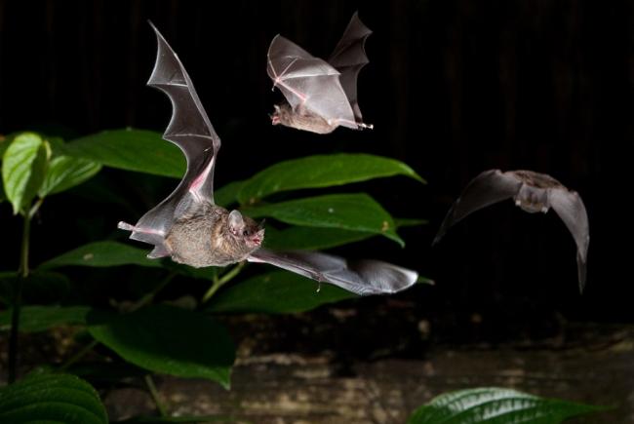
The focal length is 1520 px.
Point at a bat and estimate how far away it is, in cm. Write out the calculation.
Pixel: (217, 224)
Edge pixels: (147, 84), (361, 294)
Apparent size = sqrt((361 - 147)**2 + (294 - 84)**2) = 300 px
True size ~ 16.0 cm
Depth = focal length * true size / apparent size = 1520 * 16.0 / 300 = 81.1 cm
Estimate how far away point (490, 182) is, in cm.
96.8
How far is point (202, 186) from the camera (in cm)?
85.1
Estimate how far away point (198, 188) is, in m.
0.847
